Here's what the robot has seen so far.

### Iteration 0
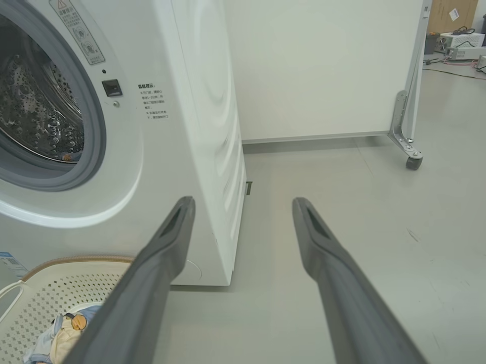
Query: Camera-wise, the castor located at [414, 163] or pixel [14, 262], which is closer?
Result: pixel [14, 262]
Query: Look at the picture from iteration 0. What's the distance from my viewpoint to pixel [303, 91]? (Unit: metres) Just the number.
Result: 0.879

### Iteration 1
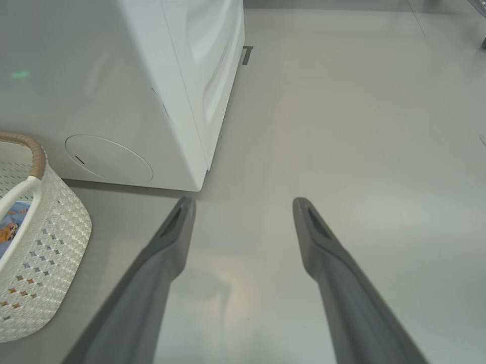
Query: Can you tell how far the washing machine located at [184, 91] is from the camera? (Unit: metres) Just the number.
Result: 0.254
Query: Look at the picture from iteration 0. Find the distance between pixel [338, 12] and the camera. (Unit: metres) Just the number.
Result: 0.746
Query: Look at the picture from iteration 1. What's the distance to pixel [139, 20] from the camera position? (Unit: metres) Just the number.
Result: 0.165
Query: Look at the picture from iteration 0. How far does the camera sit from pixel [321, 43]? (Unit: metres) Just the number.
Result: 0.794
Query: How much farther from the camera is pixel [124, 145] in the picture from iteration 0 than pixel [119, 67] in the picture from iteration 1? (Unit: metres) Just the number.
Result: 0.178
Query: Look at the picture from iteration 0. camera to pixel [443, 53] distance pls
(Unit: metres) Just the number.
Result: 2.058
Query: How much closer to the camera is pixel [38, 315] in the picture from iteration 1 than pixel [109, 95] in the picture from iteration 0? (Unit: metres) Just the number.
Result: 0.067
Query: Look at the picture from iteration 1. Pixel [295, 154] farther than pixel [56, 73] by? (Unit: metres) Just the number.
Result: 0.214
